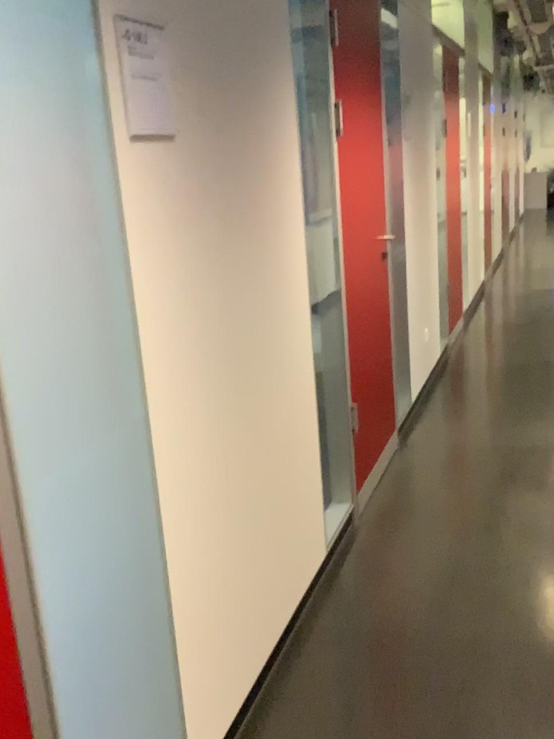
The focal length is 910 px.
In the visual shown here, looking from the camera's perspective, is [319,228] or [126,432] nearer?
[126,432]

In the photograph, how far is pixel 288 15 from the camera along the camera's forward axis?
3.05 m

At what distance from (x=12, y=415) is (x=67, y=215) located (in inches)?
15.3

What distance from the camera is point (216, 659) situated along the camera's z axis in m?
2.22

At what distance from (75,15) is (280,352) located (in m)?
1.30

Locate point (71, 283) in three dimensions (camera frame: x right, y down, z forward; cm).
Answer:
(-35, -15, 159)

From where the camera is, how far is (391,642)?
2.71 meters

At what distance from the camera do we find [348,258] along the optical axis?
12.4 ft

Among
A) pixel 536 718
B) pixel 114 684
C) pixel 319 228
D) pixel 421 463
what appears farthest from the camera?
pixel 421 463

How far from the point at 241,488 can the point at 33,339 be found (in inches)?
40.9

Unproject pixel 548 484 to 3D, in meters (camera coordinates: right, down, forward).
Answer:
(1.18, 0.50, 3.92)

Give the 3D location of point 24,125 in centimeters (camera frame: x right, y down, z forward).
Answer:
(-39, -37, 143)

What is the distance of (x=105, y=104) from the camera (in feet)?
5.61

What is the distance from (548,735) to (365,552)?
1.22 metres

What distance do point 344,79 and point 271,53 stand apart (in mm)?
1220

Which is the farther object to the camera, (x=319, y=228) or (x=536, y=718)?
(x=319, y=228)

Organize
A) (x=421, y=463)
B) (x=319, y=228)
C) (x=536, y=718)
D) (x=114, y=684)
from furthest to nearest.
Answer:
(x=421, y=463)
(x=319, y=228)
(x=536, y=718)
(x=114, y=684)

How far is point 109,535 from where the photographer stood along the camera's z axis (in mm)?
1694

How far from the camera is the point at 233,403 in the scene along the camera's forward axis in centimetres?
233

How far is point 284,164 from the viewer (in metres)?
2.77

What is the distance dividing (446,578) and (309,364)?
87cm

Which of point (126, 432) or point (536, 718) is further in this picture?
point (536, 718)

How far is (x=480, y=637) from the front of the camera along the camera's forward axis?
269 centimetres
